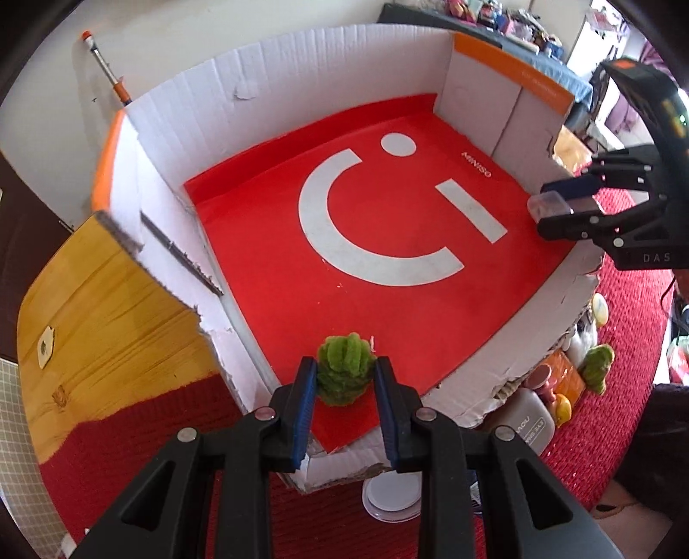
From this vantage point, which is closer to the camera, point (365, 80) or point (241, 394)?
point (241, 394)

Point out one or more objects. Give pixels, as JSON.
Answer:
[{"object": "shallow white cardboard box", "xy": [327, 65]}]

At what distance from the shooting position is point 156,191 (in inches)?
4.21

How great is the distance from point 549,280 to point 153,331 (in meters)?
0.282

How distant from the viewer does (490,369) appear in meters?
0.116

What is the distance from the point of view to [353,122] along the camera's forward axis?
191 mm

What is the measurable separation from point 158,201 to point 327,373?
123mm

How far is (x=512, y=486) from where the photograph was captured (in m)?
0.044

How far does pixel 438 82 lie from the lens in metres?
0.183

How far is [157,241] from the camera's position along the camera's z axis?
0.088 metres

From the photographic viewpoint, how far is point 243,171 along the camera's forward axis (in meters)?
0.174

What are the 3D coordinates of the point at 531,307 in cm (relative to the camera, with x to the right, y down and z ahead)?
(11.9, 0.6, 13.8)

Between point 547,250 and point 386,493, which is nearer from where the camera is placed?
point 386,493

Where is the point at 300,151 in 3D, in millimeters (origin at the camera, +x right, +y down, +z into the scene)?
(-36, -120, 189)

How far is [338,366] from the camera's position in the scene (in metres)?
0.112

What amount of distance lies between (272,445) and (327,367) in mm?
52

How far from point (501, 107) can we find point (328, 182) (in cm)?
17.3

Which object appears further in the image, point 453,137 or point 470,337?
point 453,137
